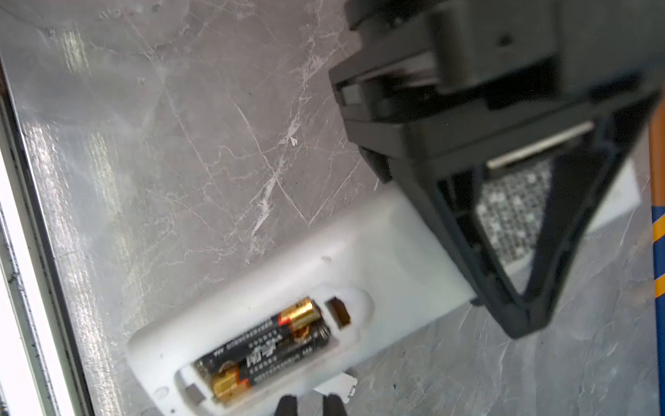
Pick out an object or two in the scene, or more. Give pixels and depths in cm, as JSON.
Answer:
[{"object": "white remote control", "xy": [395, 248], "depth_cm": 11.1}, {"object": "aluminium rail", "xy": [13, 292], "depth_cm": 23.9}]

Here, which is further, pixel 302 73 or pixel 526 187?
pixel 302 73

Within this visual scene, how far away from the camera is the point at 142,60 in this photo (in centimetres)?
26.1

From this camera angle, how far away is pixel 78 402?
0.837 feet

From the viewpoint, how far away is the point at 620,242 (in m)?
0.485

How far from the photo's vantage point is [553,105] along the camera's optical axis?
0.274 feet

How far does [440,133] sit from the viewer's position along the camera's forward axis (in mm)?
81

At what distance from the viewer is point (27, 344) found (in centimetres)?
24.2

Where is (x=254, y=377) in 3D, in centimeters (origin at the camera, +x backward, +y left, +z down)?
(-11.6, 2.7, 5.5)

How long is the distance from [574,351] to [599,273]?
4.02 inches

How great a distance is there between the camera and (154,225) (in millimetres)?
268

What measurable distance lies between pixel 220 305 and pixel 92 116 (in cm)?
22.1

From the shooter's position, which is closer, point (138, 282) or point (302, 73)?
point (138, 282)

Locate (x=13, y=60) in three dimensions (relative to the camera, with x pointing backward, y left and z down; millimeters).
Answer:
(-232, 223, -97)

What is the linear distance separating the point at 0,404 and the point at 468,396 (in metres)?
0.436

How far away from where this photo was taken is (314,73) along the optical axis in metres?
0.312

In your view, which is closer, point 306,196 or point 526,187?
point 526,187

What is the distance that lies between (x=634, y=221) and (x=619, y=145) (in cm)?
52.6
